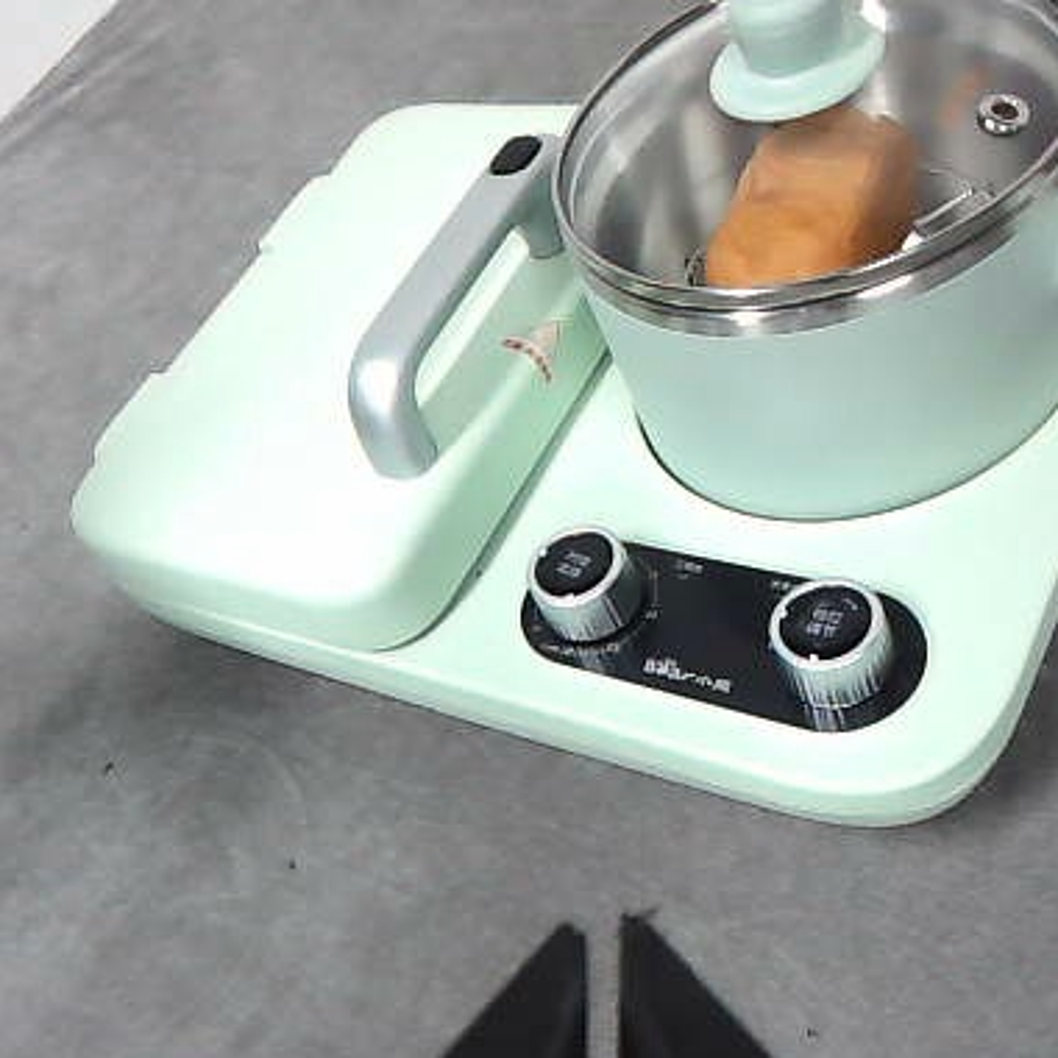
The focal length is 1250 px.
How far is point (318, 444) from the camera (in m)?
0.450
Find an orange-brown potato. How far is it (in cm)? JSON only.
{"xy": [831, 182], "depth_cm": 36.1}
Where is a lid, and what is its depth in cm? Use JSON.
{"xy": [984, 82], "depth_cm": 35.6}
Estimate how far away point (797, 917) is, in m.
0.387
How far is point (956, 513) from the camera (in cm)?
38.5
